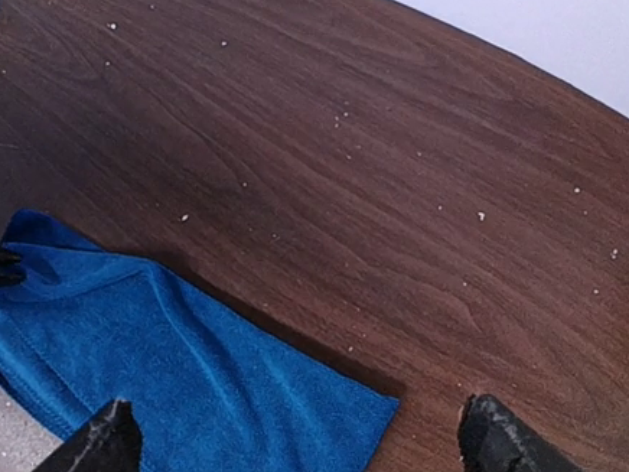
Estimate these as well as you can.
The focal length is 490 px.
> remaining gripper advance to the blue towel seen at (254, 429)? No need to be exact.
13 cm
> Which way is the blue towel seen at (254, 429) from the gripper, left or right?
left
